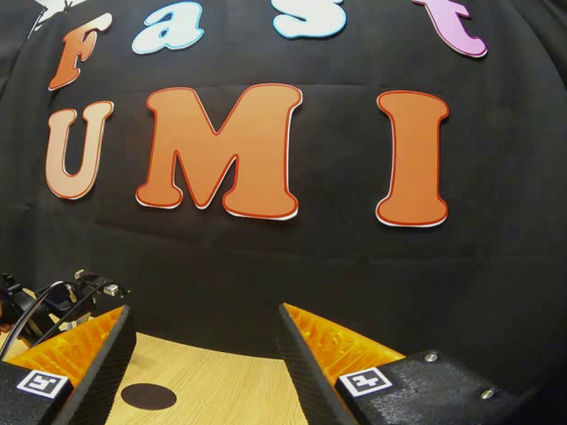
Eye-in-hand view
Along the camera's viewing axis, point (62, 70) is 23 in out.
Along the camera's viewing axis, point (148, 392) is 13 in out.
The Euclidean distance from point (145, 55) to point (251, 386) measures 33 in.
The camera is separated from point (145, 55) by 21 in.
